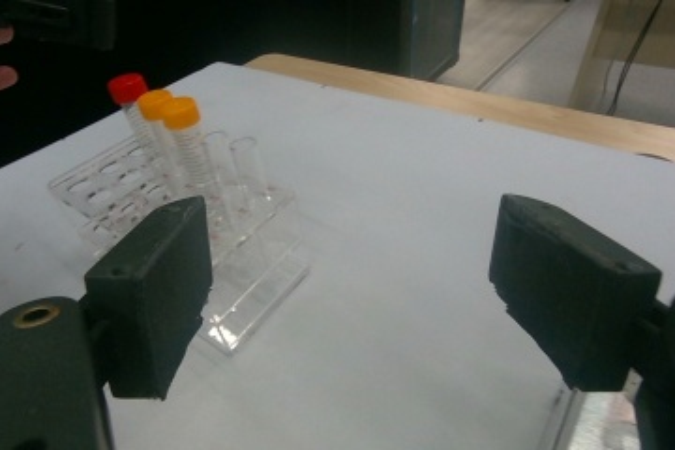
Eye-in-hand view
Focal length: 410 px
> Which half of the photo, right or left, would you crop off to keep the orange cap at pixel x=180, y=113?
right
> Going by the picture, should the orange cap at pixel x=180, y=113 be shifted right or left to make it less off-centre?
right
